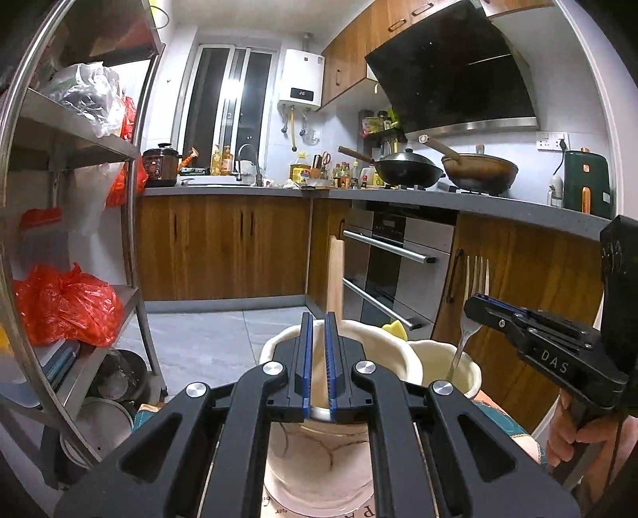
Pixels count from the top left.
### Okay, pixel (361, 398) versus pixel (298, 195): which one's closer to the camera?
pixel (361, 398)

### Okay, pixel (333, 212) versus pixel (278, 117): which one's closer to the camera?
pixel (333, 212)

### Okay, pixel (473, 206) versus pixel (345, 207): which one's closer to the camera?
pixel (473, 206)

### what is distance between pixel (473, 206) and pixel (333, 212)
Give it in feet.
2.7

### Give me the range from the camera to pixel (276, 207). Give it in feet.
4.8

### Please estimate how far pixel (278, 117) lies from pixel (361, 398). Give it in feet.
7.1

### What distance separates pixel (298, 195) from pixel (276, 207)? Give it in feet.
0.5

